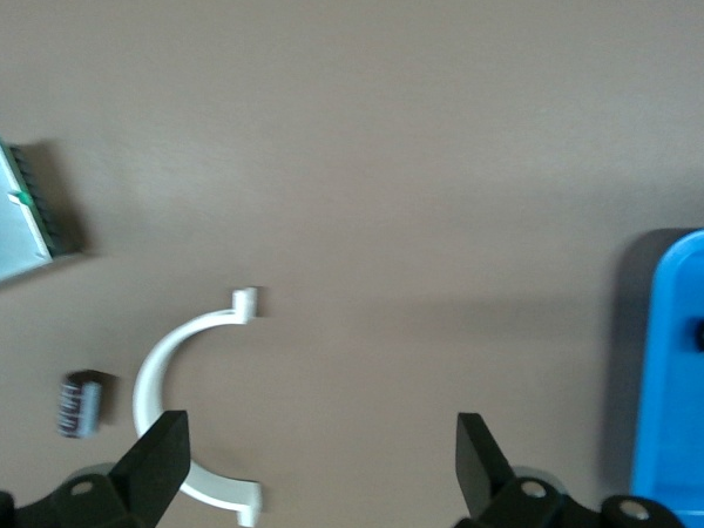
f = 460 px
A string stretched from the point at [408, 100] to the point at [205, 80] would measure 15.3 cm.
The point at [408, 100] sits 33.5 cm from the camera.
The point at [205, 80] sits 34.0 cm from the camera.
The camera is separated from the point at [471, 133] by 33.6 cm.
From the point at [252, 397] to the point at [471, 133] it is 27.2 cm.
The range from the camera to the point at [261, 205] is 35.2 cm.
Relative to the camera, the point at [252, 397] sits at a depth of 37.7 cm.
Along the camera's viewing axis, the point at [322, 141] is 34.3 cm out.
